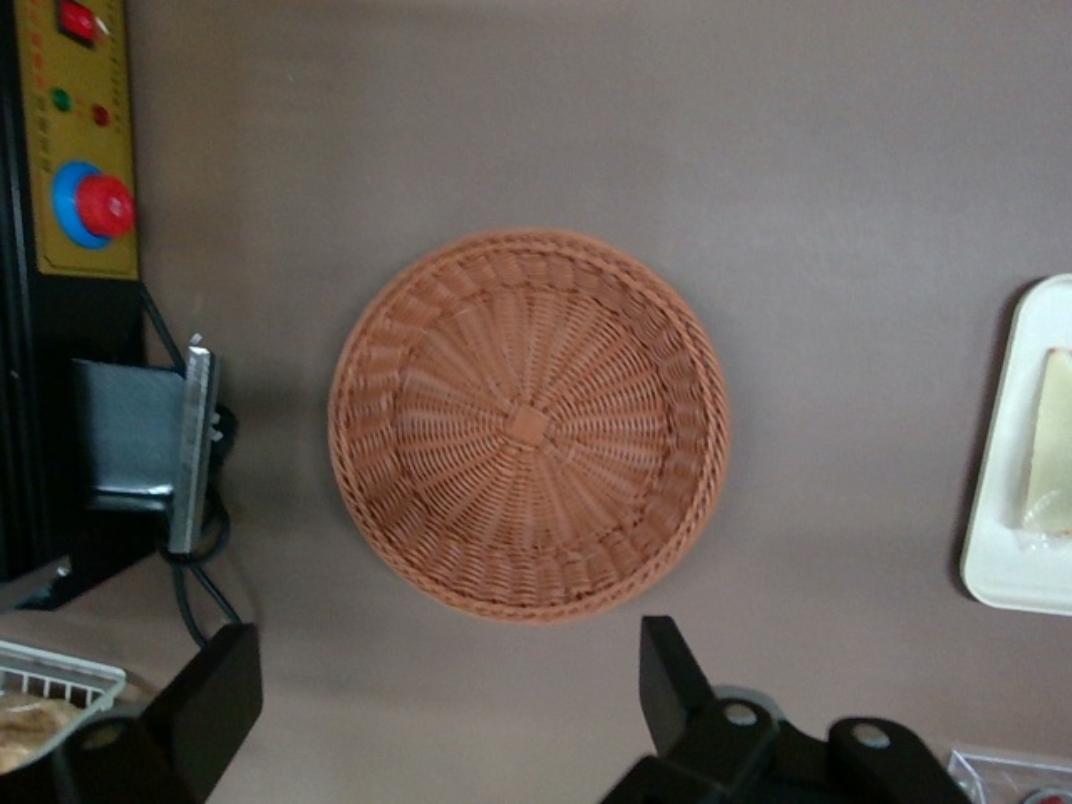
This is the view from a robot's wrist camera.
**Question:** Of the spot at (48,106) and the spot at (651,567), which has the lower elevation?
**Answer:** The spot at (651,567).

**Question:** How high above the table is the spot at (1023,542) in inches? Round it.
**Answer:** 0 inches.

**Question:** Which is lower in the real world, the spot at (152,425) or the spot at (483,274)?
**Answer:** The spot at (483,274).

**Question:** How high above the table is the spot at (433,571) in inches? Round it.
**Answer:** 2 inches.

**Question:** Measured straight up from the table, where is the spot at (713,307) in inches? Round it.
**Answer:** 0 inches.

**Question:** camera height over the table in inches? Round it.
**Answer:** 21 inches.

